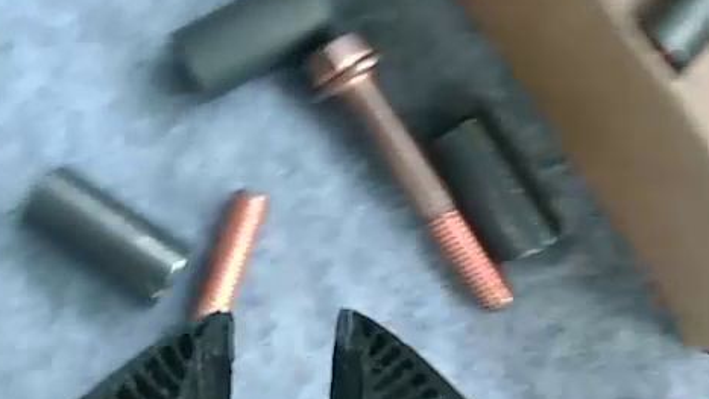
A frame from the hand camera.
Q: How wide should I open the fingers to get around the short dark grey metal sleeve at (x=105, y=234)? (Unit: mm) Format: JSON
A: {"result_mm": 15}
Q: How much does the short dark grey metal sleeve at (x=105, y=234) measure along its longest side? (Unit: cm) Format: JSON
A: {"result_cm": 3.5}
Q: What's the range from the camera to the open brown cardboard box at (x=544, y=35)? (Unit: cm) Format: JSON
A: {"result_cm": 15.1}
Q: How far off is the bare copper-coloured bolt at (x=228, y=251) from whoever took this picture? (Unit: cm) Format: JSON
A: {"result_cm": 15.7}
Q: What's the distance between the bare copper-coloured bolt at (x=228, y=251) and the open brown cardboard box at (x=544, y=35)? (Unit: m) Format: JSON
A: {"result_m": 0.085}
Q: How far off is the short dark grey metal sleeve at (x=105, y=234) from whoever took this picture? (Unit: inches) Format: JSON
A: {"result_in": 5.7}
